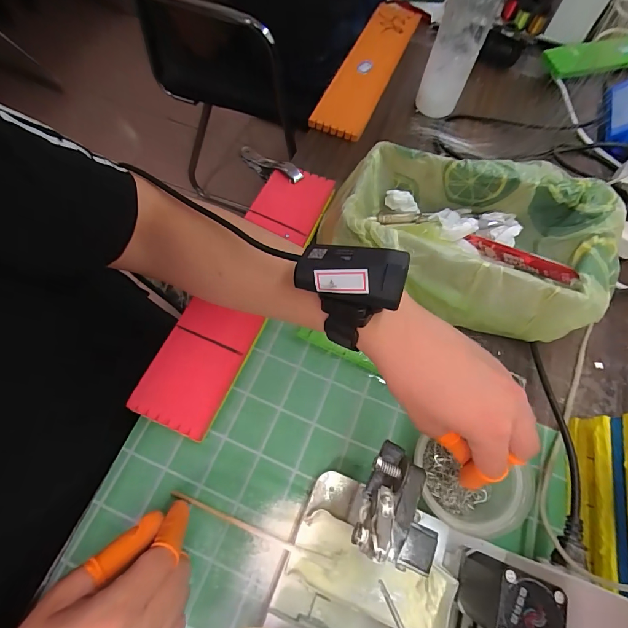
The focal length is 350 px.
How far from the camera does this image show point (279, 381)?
1.225 feet

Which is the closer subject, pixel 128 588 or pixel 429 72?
pixel 128 588

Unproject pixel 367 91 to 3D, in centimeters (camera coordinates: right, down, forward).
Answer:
(9.7, -40.2, 63.0)

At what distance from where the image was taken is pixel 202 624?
0.945 ft

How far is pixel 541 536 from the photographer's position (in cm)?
32.7

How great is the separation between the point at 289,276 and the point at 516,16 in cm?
70.0

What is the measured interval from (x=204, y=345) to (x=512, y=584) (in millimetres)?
310

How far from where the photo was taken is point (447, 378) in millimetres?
225

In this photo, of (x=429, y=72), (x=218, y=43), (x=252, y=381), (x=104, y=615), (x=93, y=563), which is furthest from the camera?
(x=218, y=43)

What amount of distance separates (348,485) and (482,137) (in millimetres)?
523

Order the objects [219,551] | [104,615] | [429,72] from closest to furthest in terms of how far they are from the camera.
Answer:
[104,615] < [219,551] < [429,72]

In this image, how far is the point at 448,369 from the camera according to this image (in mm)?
226

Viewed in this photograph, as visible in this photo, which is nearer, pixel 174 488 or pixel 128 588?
pixel 128 588

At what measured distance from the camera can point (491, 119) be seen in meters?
0.563

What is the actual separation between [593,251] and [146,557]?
17.66 inches

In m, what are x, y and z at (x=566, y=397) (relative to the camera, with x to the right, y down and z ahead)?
(0.279, 0.093, 0.383)

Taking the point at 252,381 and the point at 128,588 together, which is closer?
the point at 128,588

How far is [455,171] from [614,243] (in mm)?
168

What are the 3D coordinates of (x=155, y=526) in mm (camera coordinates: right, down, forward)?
(-122, 162, 264)

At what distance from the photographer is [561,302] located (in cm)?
31.9

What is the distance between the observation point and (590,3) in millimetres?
555

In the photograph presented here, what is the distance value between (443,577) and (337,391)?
0.178 meters

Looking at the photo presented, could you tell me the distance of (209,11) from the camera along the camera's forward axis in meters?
0.779
